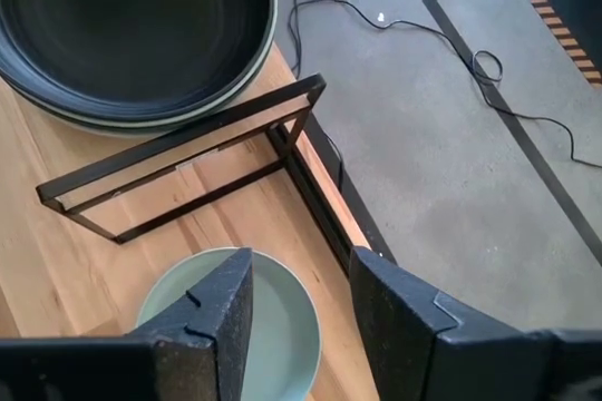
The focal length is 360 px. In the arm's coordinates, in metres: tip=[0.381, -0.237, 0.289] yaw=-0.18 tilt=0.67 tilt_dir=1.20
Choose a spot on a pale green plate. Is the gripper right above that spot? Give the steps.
Pale green plate: pixel (281, 325)
Going straight down, the gripper lands at: (239, 297)
Offset right in the picture ≈ 0.046 m
Offset up in the picture ≈ -0.030 m
Picture right, in the arm's axes = (cos(yaw), sin(yaw)) = (cos(-0.18), sin(-0.18)) = (0.984, -0.179)
Picture up, in the arm's axes = (-sin(yaw), cos(yaw)) = (0.179, 0.984)
Move = offset right · picture right + offset up · picture up = 0.046 · (0.984, -0.179) + (-0.030) · (0.179, 0.984) = (0.040, -0.038) m
Goal = tip + move = (0.381, -0.237) + (0.040, -0.038) = (0.421, -0.275) m
Distance to move = √(0.040² + (-0.038)²) = 0.055 m
Lined up (within 0.02 m)? 0.055 ≥ 0.02, so no
